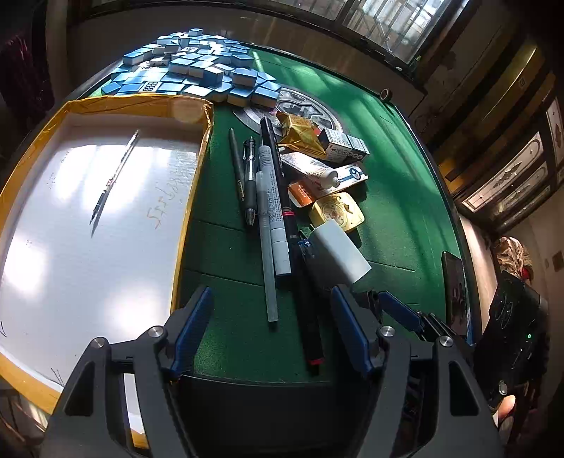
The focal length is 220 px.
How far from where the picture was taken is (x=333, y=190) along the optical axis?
0.810ft

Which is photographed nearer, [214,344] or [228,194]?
[214,344]

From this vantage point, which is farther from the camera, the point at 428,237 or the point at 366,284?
the point at 428,237

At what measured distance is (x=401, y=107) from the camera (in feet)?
3.855

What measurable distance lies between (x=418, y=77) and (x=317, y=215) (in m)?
1.580

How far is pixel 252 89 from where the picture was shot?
0.305m

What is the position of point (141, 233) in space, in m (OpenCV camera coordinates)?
(-0.110, 0.001, 0.163)

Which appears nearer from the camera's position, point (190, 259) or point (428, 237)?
point (190, 259)

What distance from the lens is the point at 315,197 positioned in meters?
0.232

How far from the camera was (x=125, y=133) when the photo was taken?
203 mm

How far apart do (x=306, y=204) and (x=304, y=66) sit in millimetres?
563

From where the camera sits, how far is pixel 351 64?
1.004 metres

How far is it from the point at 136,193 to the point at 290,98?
0.337 meters

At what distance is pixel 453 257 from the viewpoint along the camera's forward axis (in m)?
0.289

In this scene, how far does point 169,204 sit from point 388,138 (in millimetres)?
496

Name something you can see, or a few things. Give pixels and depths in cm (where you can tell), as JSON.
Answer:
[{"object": "grey pen", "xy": [270, 282], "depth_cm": 17.9}, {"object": "white-floored box", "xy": [197, 169], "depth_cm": 15.8}, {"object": "gold packet", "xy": [300, 134], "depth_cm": 26.2}, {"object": "phone", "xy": [455, 292]}, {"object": "yellow tin", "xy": [337, 211], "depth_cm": 23.0}, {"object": "tube", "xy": [317, 169], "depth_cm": 22.5}]

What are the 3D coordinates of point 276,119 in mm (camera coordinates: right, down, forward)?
(9, -176, 310)

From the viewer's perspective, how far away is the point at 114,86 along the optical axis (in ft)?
0.761
